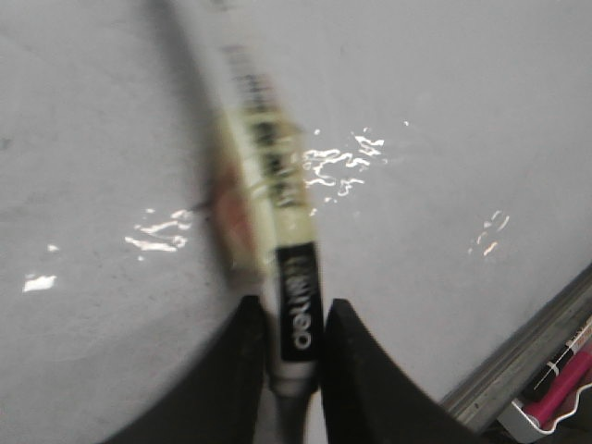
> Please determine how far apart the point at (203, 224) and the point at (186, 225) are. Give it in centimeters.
Approximately 0.5 cm.
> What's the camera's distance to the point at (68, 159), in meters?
Estimated at 0.107 m.
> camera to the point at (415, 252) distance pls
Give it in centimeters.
Maybe 16.9 cm.
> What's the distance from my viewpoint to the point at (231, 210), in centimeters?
Around 11.4 cm.
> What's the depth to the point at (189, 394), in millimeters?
Its depth is about 83 mm.
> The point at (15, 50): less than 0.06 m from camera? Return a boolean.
False
